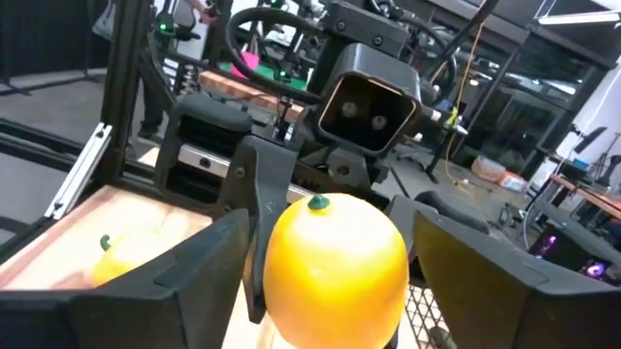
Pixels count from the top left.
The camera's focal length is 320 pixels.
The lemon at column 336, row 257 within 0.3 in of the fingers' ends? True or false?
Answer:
False.
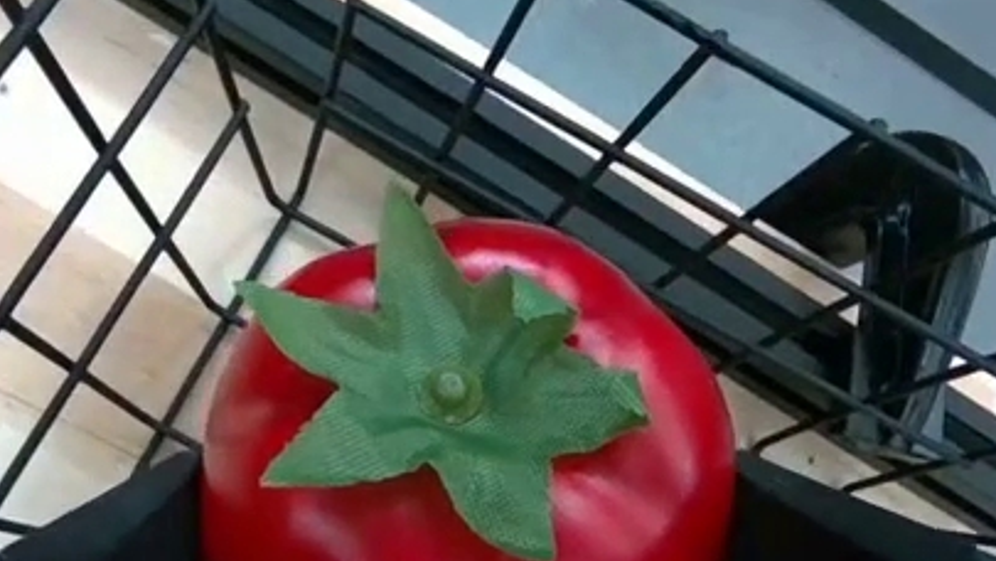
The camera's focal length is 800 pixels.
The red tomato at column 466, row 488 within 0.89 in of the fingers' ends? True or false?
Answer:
False.
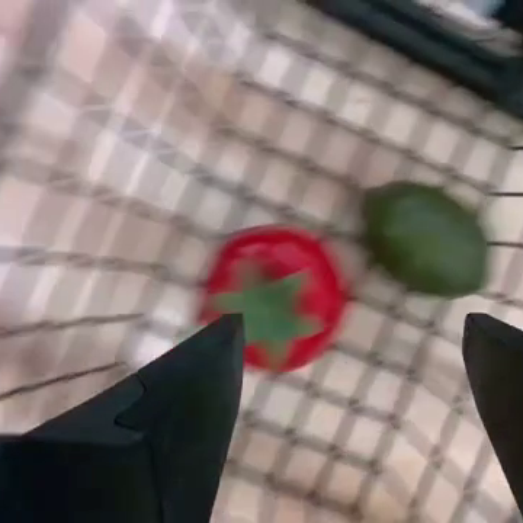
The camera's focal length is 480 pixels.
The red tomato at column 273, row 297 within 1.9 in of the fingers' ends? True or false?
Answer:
False.
